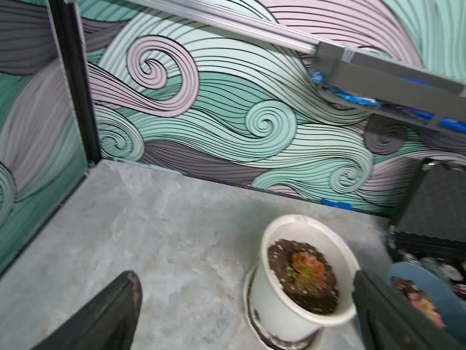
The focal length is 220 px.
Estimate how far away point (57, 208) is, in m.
0.48
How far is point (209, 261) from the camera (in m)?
0.46
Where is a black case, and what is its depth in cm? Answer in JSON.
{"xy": [456, 203], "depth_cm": 56.7}
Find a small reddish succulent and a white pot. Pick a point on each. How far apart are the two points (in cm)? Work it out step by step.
Small reddish succulent: at (307, 270), depth: about 36.7 cm
White pot: at (289, 323), depth: about 33.0 cm
Difference in the image plane: about 6.6 cm
Depth difference = 36.7 - 33.0 = 3.7 cm
Distance = sqrt(difference in the image plane^2 + depth difference^2) = sqrt(6.6^2 + 3.7^2) = 7.6 cm
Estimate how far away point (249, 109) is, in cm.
54.0
